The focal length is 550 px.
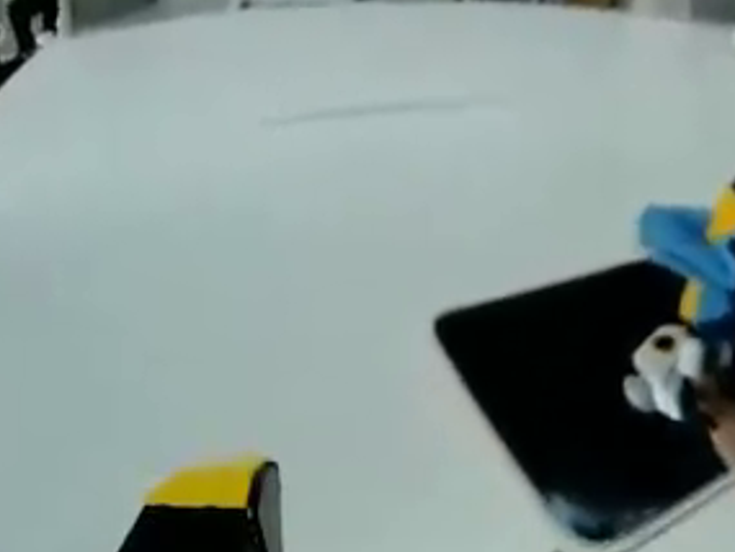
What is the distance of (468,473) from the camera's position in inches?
9.45

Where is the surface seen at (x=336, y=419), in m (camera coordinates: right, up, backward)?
(-0.019, -0.070, -0.270)

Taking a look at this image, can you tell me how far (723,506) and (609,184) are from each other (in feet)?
1.043

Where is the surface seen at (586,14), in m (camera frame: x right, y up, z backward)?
(0.483, 0.622, -1.108)

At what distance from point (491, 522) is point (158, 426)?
6.77 inches

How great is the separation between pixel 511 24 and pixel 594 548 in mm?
980

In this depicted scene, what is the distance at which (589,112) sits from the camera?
0.587m

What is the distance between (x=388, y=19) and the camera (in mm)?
956

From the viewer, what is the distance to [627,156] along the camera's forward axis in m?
0.494

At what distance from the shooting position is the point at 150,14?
6.673 feet

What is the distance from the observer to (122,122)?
0.589 meters

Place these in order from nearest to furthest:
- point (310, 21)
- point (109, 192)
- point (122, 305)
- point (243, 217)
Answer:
point (122, 305) → point (243, 217) → point (109, 192) → point (310, 21)

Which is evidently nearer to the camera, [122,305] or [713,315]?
[713,315]

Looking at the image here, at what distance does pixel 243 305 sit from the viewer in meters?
0.340

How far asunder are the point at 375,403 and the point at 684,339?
0.605 ft

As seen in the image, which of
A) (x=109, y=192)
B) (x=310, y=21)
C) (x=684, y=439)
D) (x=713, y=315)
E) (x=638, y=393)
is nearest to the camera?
(x=684, y=439)

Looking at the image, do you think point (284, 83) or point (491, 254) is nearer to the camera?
point (491, 254)

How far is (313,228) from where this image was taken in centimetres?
40.2

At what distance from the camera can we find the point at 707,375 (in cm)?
25.9

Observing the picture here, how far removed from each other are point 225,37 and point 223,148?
0.458m

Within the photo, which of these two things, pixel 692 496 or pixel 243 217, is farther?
pixel 243 217

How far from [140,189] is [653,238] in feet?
1.413

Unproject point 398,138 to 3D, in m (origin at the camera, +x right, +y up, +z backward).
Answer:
(0.027, 0.133, -0.525)
